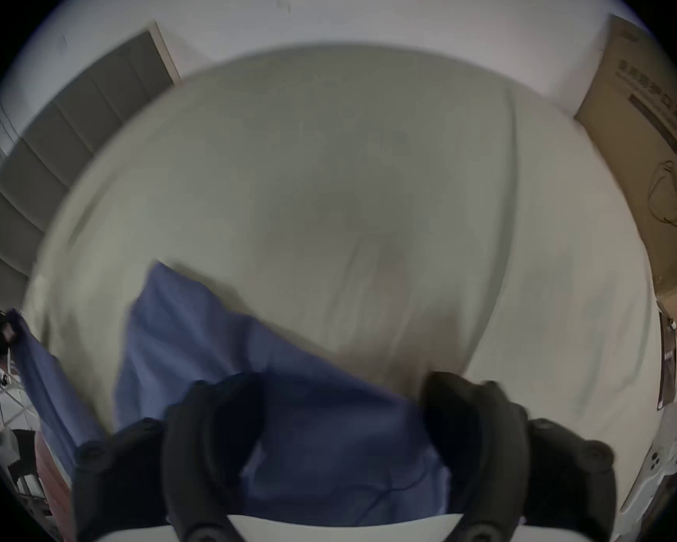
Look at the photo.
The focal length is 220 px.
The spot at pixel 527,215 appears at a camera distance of 3.8 in.
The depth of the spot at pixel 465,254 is 3.6 in.
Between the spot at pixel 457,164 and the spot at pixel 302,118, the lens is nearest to the spot at pixel 457,164.
